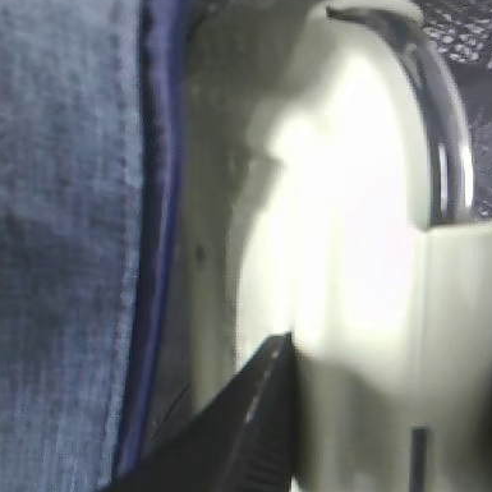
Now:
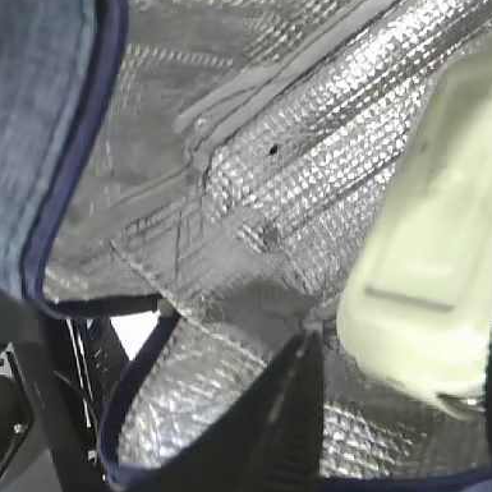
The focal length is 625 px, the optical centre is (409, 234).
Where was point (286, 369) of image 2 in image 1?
on the gripper
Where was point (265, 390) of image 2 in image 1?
on the gripper
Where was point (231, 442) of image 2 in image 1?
on the gripper
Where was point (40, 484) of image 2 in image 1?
out of view
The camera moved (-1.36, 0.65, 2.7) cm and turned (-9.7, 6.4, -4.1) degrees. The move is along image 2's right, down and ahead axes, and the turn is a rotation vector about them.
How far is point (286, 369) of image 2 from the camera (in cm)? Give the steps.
In image 1: it moves with the camera, so can't triangulate
Depth ≈ 9.8 cm
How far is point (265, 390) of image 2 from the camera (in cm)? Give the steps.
In image 1: it moves with the camera, so can't triangulate
Depth ≈ 9.3 cm
